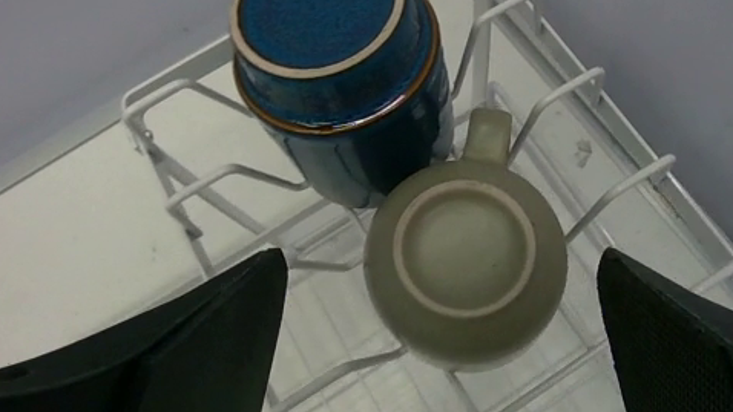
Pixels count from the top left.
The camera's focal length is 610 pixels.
[request] In comparison with the navy mug @ (341, 72), is the cup @ (466, 245) positioned left or right in the photo?
[reply] right
[request] To place the cup @ (466, 245) at the navy mug @ (341, 72), would a person move it down or up in the picture?
[reply] up
[request] Is the cup @ (466, 245) narrow enough for the fingers, given they open to 0.09 m?
[reply] yes
